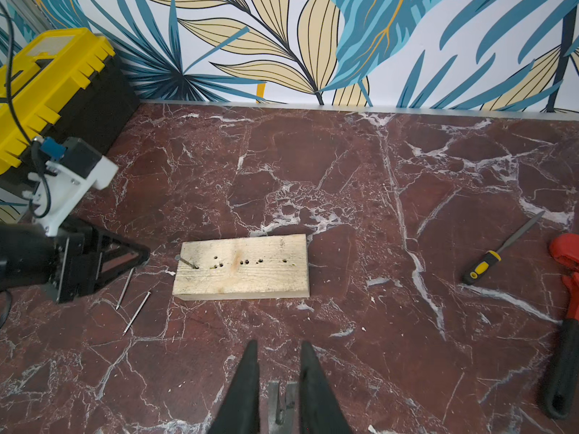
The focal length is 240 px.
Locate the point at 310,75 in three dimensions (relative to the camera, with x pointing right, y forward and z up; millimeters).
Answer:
(44, 537, 292)

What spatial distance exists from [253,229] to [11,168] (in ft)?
1.42

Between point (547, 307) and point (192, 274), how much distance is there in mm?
482

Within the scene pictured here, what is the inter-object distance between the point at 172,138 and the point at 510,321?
0.69 meters

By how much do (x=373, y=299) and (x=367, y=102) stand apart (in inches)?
16.18

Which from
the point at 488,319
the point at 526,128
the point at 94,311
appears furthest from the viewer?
the point at 526,128

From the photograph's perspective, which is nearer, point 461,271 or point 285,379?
point 285,379

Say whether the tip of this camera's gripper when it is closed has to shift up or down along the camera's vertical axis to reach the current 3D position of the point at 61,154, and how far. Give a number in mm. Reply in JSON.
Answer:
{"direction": "up", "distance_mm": 107}

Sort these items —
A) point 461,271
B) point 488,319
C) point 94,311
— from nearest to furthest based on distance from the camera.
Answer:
point 488,319 → point 461,271 → point 94,311

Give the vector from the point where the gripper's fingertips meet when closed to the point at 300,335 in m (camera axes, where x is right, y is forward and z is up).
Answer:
(0.019, 0.251, -0.106)

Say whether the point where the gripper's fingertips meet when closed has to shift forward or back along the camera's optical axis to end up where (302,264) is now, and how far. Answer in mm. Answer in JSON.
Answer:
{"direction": "forward", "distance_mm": 257}

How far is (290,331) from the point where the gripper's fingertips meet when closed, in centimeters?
27.5

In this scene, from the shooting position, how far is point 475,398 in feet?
0.98

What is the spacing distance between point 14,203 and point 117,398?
0.54 m

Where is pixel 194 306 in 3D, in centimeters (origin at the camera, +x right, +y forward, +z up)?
(-15.3, 38.3, -13.2)

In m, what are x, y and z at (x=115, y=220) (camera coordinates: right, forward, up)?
(-0.354, 0.479, -0.006)

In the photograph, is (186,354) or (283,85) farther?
(283,85)

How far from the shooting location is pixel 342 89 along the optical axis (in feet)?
1.80

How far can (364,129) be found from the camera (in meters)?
0.51

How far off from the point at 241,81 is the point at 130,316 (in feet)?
1.71

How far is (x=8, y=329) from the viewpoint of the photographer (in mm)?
400

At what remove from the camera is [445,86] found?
499 mm

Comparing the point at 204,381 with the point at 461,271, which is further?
the point at 461,271

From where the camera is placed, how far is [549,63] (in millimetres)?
435

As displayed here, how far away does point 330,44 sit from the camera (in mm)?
480

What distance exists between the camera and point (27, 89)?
41.6 centimetres

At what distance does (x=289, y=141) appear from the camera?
0.52 metres
